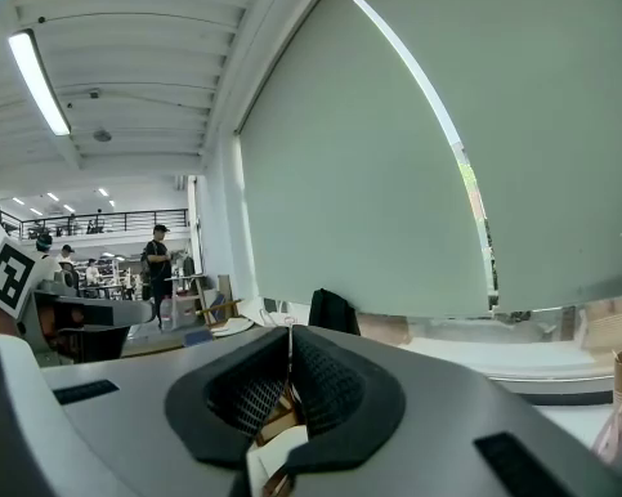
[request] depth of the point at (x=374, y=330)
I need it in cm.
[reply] around 100.0 centimeters
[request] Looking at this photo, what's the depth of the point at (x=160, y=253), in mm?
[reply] around 2472 millimeters
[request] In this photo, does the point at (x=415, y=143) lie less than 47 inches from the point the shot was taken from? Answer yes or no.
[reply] yes
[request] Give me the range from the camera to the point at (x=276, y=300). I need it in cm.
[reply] around 155.8 centimeters
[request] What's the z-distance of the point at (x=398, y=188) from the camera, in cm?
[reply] around 66.1 centimeters
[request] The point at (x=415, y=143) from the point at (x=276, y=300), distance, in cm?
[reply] around 141.2 centimeters
